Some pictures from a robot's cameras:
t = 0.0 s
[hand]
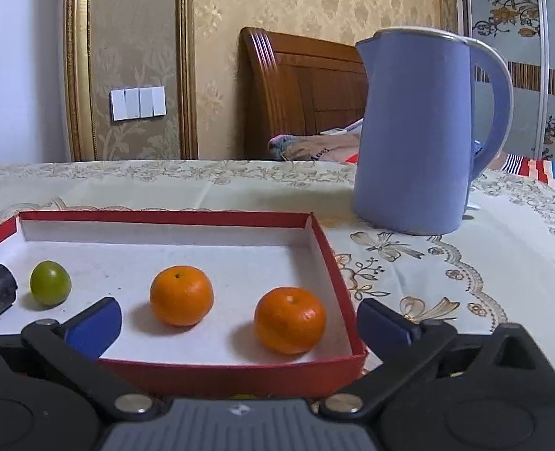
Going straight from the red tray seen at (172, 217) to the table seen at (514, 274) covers 34.5 centimetres.
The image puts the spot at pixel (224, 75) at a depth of 118.2 centimetres.
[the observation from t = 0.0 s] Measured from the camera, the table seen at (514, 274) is 30.1 centimetres away.
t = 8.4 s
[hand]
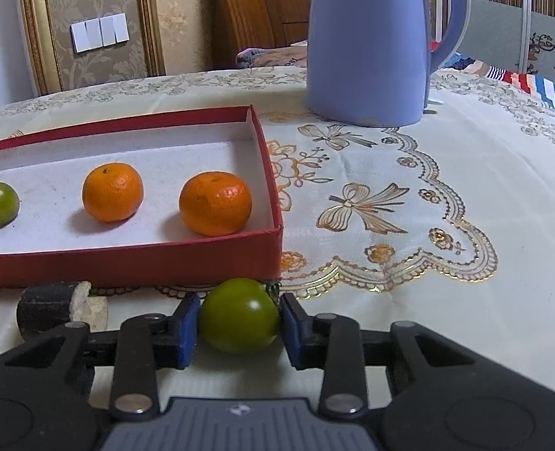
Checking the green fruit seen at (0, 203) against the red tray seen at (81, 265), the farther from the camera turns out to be the green fruit.
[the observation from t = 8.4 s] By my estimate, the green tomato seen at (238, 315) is 12.2 centimetres from the camera.
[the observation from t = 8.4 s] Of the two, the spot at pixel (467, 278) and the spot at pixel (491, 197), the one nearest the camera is the spot at pixel (467, 278).
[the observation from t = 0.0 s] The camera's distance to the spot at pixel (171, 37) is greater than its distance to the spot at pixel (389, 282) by 66.3 centimetres.
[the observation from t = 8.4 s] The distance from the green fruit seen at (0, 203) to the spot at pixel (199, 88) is 36.0 centimetres.
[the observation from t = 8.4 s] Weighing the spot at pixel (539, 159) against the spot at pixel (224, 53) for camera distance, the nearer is the spot at pixel (539, 159).
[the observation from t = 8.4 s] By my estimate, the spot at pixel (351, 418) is 5.7 centimetres from the camera.
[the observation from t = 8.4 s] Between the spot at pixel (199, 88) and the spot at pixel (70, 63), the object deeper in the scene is the spot at pixel (70, 63).
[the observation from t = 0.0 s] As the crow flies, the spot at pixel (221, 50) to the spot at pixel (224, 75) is 9.1 centimetres.
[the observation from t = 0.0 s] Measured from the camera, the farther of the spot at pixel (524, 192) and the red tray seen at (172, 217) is the spot at pixel (524, 192).
